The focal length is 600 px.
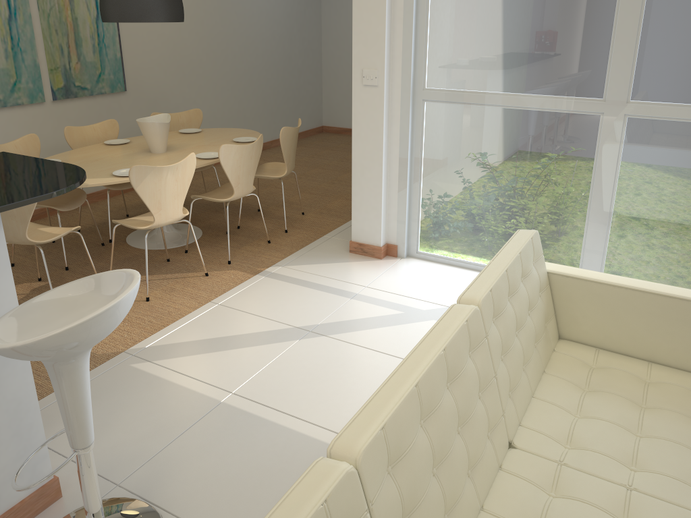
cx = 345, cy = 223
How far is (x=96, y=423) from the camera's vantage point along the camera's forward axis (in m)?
2.72

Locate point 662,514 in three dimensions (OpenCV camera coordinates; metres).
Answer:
(0.89, 0.81, 1.67)

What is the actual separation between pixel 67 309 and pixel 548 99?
304 centimetres

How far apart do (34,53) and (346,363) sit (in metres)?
3.98

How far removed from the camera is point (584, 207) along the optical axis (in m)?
3.84

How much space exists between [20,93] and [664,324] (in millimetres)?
5085

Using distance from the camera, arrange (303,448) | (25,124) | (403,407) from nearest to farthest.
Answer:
1. (403,407)
2. (303,448)
3. (25,124)

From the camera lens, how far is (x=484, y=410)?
1.78m

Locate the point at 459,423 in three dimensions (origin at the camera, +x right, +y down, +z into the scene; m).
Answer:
(0.31, 0.55, 1.63)

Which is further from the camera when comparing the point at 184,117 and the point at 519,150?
the point at 184,117

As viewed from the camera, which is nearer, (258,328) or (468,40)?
(258,328)

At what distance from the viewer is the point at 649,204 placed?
3.65 metres

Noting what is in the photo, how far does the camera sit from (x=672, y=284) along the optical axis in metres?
3.71

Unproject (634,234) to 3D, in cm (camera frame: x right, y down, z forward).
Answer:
(181, 7, 374)

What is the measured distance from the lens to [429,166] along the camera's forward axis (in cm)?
430

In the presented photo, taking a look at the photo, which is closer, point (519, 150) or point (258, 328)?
point (258, 328)

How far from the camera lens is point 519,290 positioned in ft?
7.13

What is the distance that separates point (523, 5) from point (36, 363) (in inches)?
137

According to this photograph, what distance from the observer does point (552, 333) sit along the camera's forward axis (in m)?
2.48

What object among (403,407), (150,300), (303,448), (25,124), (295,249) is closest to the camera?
(403,407)

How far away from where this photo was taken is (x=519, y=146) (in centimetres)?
394

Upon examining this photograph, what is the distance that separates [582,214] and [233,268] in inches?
96.0

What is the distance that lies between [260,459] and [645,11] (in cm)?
311
